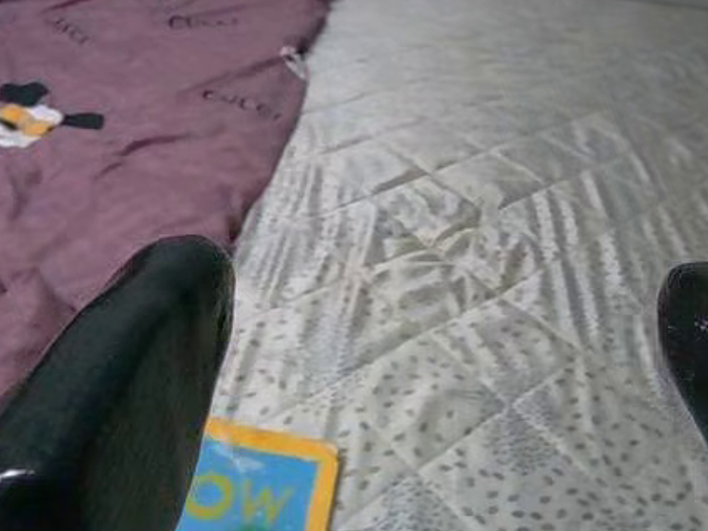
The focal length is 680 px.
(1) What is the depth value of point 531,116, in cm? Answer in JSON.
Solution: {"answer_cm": 90.2}
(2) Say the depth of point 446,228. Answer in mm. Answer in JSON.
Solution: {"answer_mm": 699}
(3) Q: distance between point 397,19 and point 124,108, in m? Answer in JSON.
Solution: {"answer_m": 0.528}
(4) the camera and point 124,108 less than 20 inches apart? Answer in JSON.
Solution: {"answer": false}
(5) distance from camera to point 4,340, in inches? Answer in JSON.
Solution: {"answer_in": 17.3}
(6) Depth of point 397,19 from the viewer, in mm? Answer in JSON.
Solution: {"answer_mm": 1124}
